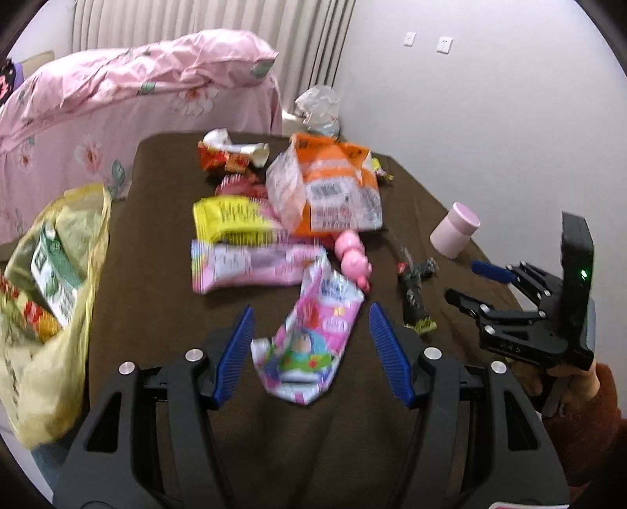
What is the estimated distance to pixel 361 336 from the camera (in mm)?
184

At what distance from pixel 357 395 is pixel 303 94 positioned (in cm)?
201.0

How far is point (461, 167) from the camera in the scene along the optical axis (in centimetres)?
79.2

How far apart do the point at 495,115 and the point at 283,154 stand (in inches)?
33.97

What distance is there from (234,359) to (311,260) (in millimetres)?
129

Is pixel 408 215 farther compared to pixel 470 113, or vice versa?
pixel 470 113

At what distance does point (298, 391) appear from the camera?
5.37 inches

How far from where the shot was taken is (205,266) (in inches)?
6.25

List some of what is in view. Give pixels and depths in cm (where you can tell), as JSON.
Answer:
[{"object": "long pink wrapper", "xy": [251, 266], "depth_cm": 17.3}, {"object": "brown counter", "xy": [165, 305], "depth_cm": 15.3}, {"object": "yellow bag", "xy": [75, 298]}, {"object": "cartoon wrapper", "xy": [314, 345], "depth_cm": 16.2}, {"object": "yellow wrapper", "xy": [231, 217], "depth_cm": 19.6}, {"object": "orange packet", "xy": [333, 192], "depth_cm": 24.0}]

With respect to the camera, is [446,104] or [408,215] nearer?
[408,215]

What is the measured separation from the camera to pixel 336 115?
169.5cm

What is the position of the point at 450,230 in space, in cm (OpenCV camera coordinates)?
(19.1, -2.6, 29.0)

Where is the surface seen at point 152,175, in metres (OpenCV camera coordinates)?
(-0.206, -0.096, 0.253)

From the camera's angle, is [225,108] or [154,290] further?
[225,108]

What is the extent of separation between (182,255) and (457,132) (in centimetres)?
104.0

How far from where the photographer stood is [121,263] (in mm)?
161

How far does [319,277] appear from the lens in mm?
190

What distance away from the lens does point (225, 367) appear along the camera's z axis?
70 mm
